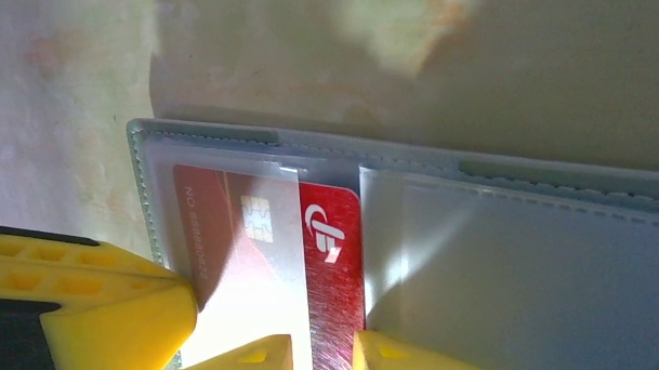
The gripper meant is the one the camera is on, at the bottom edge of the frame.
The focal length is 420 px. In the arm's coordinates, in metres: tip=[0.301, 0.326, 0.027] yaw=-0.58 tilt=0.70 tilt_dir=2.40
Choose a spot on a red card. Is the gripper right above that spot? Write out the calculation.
Red card: pixel (334, 252)
Going straight down, the gripper lands at: (343, 335)
Error right in the picture ~ -0.001 m
Error up in the picture ~ 0.022 m
Picture right, in the arm's axes = (cos(yaw), sin(yaw)) = (cos(-0.58), sin(-0.58)) = (0.836, -0.548)
Picture up, in the arm's axes = (-sin(yaw), cos(yaw)) = (0.548, 0.836)
Move = error right * picture right + error up * picture up = -0.001 * (0.836, -0.548) + 0.022 * (0.548, 0.836) = (0.011, 0.019) m
Goal = tip + move = (0.301, 0.326) + (0.011, 0.019) = (0.312, 0.345) m
Distance to move = sqrt(0.011**2 + 0.019**2) = 0.022 m
Lined up (within 0.02 m)? 0.022 >= 0.02, so no
